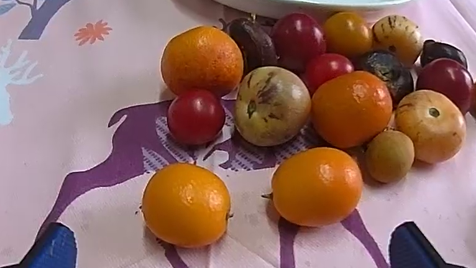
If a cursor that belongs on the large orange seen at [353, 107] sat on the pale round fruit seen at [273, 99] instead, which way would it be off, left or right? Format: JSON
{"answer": "left"}
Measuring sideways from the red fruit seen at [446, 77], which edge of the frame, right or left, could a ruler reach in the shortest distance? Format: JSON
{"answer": "right"}
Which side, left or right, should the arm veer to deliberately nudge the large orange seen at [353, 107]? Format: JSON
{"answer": "right"}
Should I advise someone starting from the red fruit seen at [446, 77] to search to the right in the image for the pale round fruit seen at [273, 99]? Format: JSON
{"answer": "no"}
